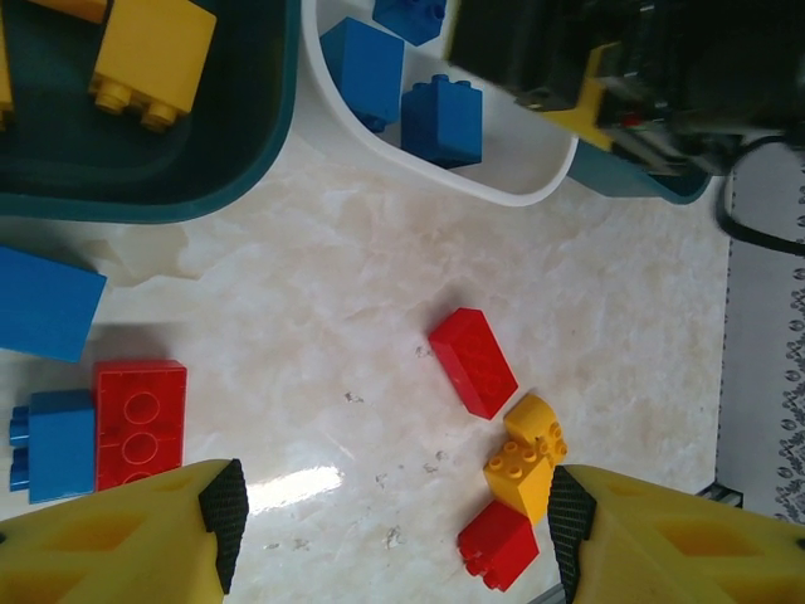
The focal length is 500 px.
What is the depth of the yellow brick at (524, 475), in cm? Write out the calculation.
Real size ≈ 4.0 cm
Opposite edges: (506, 503), (539, 455)
Size in the image = √((539 − 506)² + (503 − 455)²) = 58 px
Depth = focal length × real size ÷ size in the image = 500 × 4.0 ÷ 58 = 34.5 cm
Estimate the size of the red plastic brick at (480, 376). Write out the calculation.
Real size ≈ 6.8 cm
Opposite edges: (450, 316), (497, 410)
Size in the image = √((497 − 450)² + (410 − 316)²) = 105 px
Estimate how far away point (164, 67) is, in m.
0.174
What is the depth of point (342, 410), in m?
0.271
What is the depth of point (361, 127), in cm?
18.7
